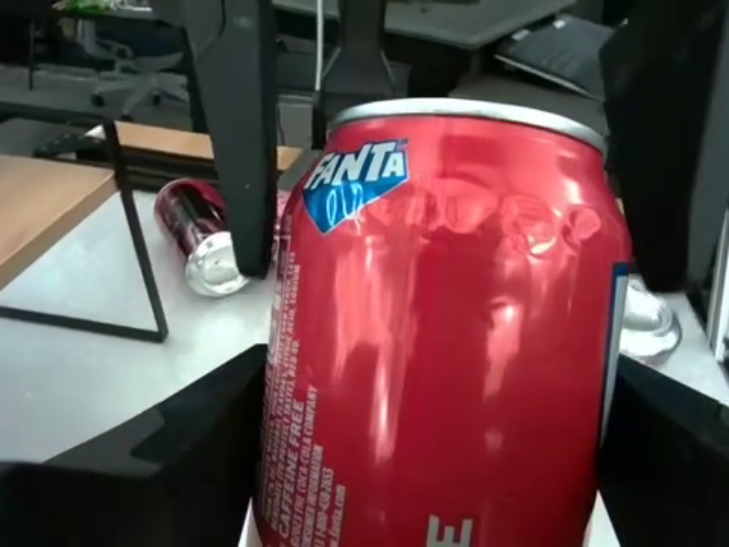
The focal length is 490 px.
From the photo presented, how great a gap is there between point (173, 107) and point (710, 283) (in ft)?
8.82

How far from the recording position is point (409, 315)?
67mm

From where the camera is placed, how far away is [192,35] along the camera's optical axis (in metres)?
0.08

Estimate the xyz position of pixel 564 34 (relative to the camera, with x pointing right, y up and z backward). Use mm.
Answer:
(388, 465, -953)

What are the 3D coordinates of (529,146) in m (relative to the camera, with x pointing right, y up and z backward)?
(0.024, 0.019, -0.072)

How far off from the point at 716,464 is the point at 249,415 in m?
0.07

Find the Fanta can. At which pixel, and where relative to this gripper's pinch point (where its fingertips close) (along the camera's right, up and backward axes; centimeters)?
(451,228), offset (0.2, 2.6, 4.2)

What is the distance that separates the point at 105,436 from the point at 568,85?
0.87 metres

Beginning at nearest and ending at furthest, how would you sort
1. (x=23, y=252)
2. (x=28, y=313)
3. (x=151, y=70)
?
(x=23, y=252), (x=28, y=313), (x=151, y=70)

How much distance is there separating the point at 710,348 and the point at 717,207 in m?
0.42

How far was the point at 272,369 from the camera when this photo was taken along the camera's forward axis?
8.2 cm

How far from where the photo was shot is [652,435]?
2.90 inches

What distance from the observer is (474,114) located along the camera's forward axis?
72mm

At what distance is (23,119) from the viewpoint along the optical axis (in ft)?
7.96

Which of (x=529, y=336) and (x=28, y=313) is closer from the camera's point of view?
(x=529, y=336)

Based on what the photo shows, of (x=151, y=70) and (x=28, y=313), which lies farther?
(x=151, y=70)

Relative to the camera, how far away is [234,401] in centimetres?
8.0

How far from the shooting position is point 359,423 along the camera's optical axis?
6.9 cm
